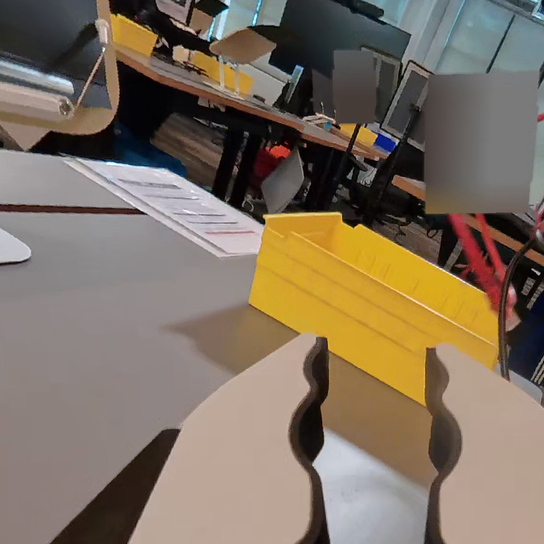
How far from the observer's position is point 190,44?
3.242 m

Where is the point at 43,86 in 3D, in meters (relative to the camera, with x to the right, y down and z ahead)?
(-0.158, -0.127, 0.465)

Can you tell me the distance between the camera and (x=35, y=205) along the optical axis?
651mm

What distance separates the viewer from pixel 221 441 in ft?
0.297

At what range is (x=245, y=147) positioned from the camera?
3683 mm

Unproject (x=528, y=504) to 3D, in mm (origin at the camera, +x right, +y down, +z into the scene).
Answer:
(39, 35, 65)

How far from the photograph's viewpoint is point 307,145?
402.1 cm

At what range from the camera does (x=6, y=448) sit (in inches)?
12.01

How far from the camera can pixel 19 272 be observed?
50.0 centimetres

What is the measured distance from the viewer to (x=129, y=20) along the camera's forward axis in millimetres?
2810

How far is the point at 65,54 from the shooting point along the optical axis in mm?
483
